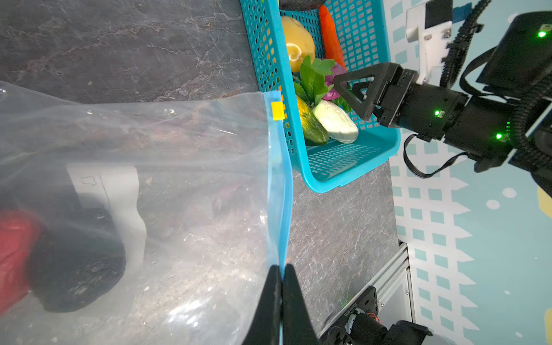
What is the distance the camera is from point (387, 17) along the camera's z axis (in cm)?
55.6

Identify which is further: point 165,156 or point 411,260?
point 411,260

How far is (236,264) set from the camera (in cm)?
27.8

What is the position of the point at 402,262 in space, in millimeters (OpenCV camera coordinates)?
(378, 276, 592)

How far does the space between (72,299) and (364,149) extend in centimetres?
41.8

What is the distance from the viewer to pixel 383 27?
0.343 meters

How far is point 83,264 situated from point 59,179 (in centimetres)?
7.9

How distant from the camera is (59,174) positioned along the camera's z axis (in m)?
0.179

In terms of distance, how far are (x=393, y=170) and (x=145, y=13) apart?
664mm

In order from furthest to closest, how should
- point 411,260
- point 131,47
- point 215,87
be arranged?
point 411,260
point 215,87
point 131,47

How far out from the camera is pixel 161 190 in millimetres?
226

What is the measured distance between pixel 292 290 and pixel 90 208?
225mm

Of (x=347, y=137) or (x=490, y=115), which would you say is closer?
(x=490, y=115)

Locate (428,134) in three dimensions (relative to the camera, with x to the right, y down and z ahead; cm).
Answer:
(18.1, -3.6, 23.4)

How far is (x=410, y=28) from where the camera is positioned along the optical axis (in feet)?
0.767

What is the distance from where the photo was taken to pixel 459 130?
0.213 metres

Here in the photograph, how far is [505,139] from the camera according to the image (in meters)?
0.192

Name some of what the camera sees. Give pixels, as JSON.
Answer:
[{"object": "single yellow slider", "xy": [277, 111]}]
